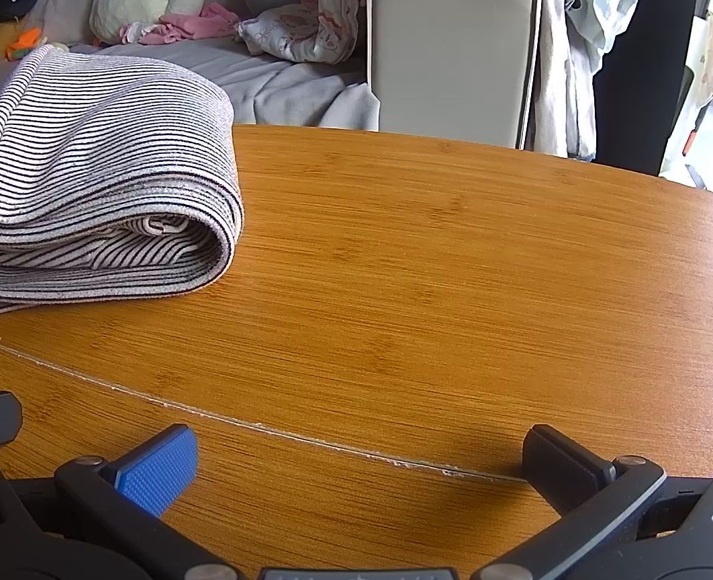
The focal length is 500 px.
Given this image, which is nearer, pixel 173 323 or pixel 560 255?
pixel 173 323

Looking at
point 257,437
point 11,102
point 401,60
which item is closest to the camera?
point 257,437

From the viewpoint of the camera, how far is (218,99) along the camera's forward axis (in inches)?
10.41

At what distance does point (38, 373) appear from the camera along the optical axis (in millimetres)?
177

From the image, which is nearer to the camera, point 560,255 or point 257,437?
point 257,437

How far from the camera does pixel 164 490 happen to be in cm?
11.0

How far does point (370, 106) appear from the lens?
0.702m

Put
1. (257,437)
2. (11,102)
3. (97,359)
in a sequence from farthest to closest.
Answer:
(11,102), (97,359), (257,437)

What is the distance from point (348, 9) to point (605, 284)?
2.195 ft

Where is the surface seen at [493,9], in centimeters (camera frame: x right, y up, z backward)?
(18.1, 37.3, -57.6)

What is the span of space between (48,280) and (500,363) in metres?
0.205

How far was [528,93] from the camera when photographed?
0.628 m

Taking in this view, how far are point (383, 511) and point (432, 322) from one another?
0.280 ft

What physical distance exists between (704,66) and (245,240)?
4.917ft

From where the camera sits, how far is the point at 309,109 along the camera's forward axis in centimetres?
73.8

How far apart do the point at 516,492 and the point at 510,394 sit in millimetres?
40

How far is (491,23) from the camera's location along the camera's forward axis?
23.17 inches

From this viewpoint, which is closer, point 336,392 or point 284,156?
point 336,392

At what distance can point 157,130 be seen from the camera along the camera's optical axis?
21.3 centimetres

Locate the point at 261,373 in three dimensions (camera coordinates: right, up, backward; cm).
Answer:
(-3.5, -3.0, -17.9)

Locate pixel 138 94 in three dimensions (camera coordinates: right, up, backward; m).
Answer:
(-0.117, 0.106, -0.239)

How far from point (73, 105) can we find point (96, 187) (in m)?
0.086

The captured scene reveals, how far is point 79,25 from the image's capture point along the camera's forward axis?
1396 mm
